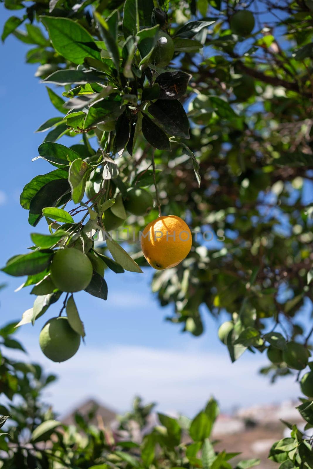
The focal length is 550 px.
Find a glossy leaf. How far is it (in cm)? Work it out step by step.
Pixel: (71, 39)
Edges: (42, 16), (99, 59)
Size in pixels = √((99 - 42)² + (59 - 16)²) = 71 px
Physical size ≈ 9.8 cm
Depth = focal length × physical size / size in pixels = 550 × 9.8 / 71 = 75.9 cm
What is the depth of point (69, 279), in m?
0.701
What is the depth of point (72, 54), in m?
0.765
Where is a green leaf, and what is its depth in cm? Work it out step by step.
Pixel: (75, 77)
Edges: (42, 80), (106, 76)
Size in pixels = √((106 - 42)² + (80 - 76)²) = 64 px
Physical size ≈ 8.6 cm
Depth = focal length × physical size / size in pixels = 550 × 8.6 / 64 = 73.9 cm
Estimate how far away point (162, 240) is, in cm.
79.4
